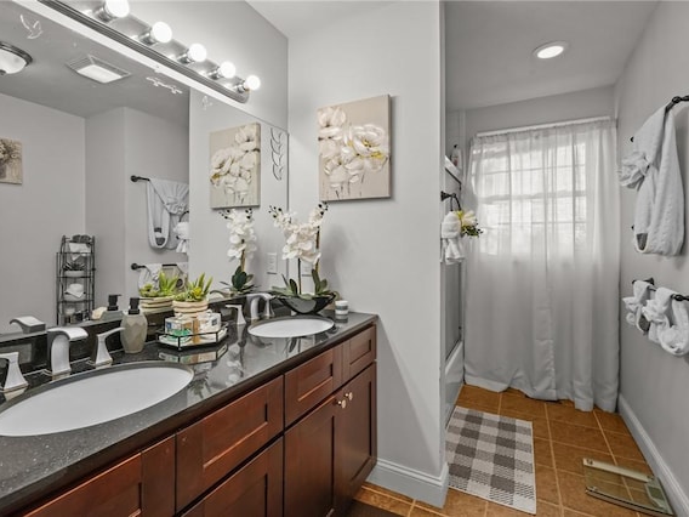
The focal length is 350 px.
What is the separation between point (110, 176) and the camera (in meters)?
1.20

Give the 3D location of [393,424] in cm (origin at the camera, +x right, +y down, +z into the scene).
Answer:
(25, 86, 180)

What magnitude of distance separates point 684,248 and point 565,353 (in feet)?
4.93

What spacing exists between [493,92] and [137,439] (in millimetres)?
3137

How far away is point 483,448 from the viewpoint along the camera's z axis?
6.94ft

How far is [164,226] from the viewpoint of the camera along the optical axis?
4.64ft

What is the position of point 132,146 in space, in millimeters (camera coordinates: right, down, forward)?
(-771, -408, 1262)

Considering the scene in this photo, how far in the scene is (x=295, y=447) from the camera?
1163mm

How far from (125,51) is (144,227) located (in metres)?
0.65

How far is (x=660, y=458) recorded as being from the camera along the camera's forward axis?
5.98 feet

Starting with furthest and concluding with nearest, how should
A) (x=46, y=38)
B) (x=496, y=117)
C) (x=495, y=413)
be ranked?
1. (x=496, y=117)
2. (x=495, y=413)
3. (x=46, y=38)

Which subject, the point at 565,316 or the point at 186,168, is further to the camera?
the point at 565,316

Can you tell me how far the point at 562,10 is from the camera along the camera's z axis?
184 centimetres

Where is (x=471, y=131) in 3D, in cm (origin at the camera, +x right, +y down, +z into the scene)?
(113, -113, 312)

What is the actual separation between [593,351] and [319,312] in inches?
89.2

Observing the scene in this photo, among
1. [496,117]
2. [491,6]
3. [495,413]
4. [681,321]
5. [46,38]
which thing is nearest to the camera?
[46,38]

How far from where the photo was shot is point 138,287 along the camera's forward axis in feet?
4.36

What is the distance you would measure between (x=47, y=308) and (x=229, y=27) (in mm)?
1492

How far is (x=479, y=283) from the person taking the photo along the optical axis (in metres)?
3.05

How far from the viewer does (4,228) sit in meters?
0.97

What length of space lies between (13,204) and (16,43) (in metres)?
0.48

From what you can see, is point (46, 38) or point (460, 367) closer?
point (46, 38)

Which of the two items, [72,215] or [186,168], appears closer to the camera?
[72,215]
